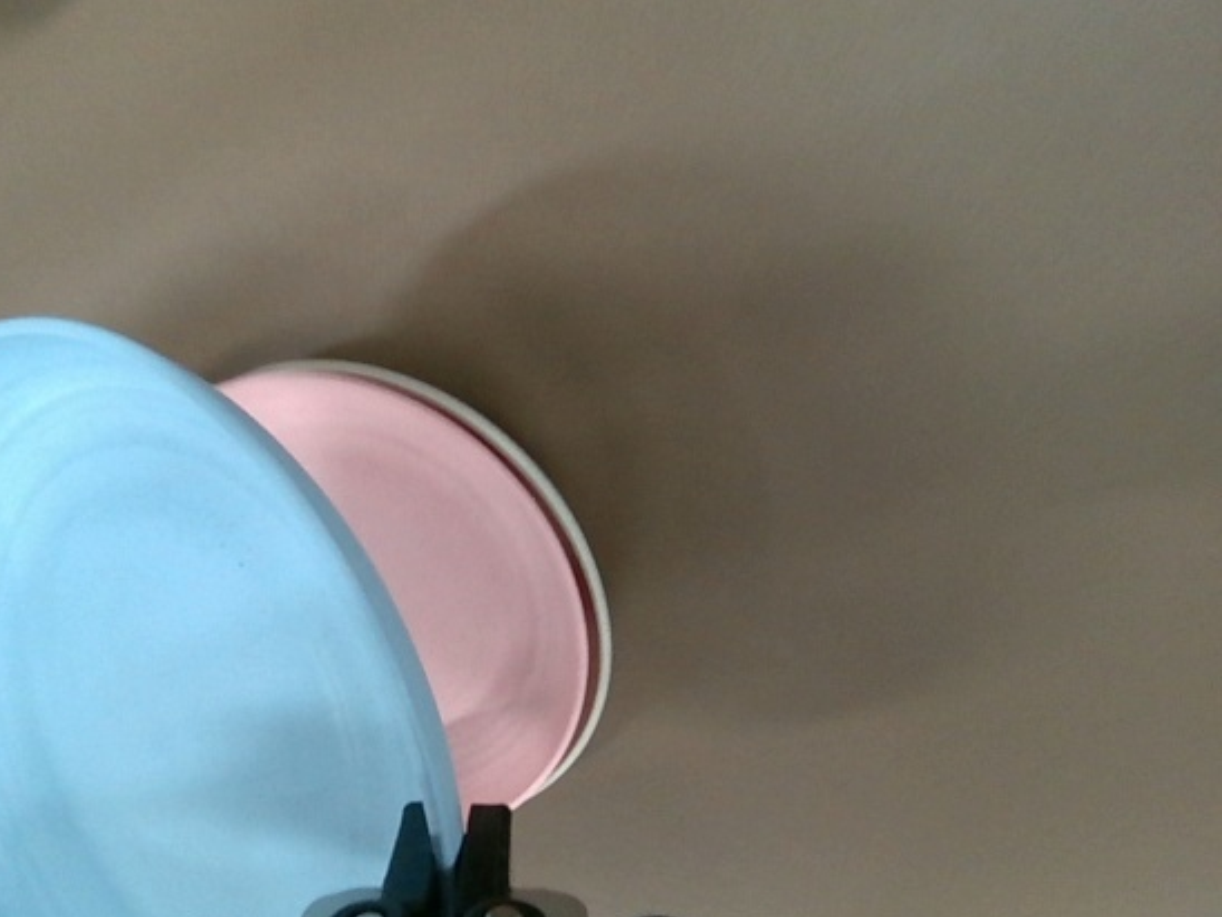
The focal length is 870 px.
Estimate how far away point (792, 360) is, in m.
0.28
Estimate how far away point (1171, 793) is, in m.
0.29
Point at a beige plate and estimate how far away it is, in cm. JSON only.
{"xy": [594, 634], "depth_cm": 29.8}
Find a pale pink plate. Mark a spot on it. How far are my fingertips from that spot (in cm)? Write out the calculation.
Where the fingertips would meet: at (457, 851), depth ~ 16.4 cm
Pale pink plate: at (464, 592), depth ~ 31.0 cm
Forward = object depth - fingertip depth = 31.0 - 16.4 = 14.6 cm
Right of the fingertips ~ -0.7 cm
Down from the fingertips ~ -4.0 cm
Distance = sqrt(forward**2 + right**2 + down**2) = sqrt(14.6**2 + (-0.7)**2 + (-4.0)**2) = 15.2 cm
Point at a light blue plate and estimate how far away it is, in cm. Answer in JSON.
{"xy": [108, 668], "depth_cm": 21.3}
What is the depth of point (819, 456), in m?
0.28
